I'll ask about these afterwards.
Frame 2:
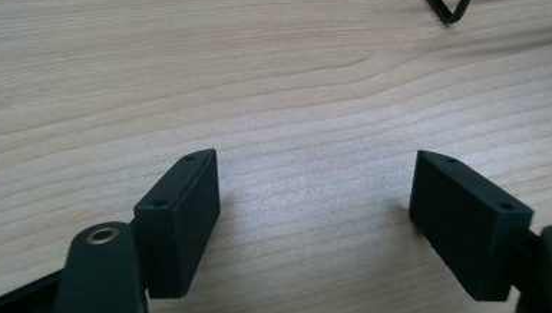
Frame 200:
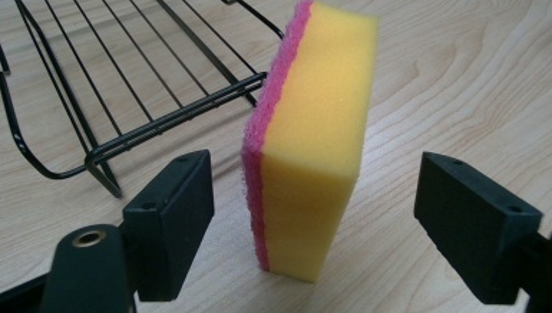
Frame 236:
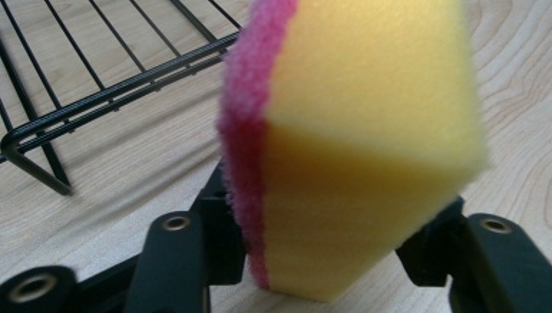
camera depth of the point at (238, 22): 21.1 centimetres
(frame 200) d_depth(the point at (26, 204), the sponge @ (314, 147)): 10.9 centimetres
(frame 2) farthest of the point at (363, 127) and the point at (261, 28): the point at (261, 28)
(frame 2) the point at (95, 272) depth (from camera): 5.4 centimetres
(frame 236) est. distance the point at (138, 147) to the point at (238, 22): 11.1 centimetres
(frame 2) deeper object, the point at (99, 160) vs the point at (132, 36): the point at (132, 36)
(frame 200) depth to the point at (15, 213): 18.0 centimetres
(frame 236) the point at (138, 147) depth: 15.7 centimetres
